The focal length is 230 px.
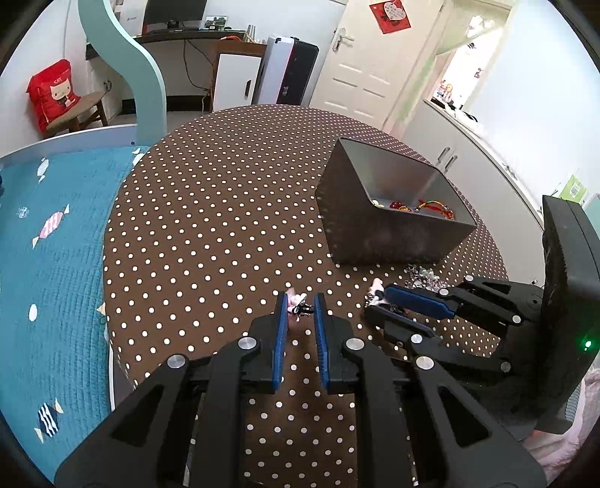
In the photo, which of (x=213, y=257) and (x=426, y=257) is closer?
(x=213, y=257)

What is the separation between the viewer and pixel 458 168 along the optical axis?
0.876 m

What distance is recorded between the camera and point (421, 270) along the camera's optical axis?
0.209m

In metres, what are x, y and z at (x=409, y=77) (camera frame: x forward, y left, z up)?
(1.622, -1.053, 1.588)

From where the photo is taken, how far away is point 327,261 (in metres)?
0.190

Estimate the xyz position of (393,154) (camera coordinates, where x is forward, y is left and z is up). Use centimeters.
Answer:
(21.4, -9.6, 9.0)

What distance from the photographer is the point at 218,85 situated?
115.5cm

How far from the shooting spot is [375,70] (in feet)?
5.205

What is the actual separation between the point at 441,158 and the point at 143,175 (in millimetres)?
1227

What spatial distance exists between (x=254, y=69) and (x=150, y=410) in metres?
1.576

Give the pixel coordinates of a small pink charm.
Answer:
(296, 300)

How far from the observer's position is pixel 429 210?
248 millimetres

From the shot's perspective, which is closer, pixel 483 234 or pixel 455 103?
pixel 483 234

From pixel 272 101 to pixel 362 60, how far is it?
0.941 meters

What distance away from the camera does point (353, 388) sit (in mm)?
65

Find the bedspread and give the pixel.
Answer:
[49,263]

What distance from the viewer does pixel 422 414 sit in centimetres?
4.5

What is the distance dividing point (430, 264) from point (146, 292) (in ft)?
0.879
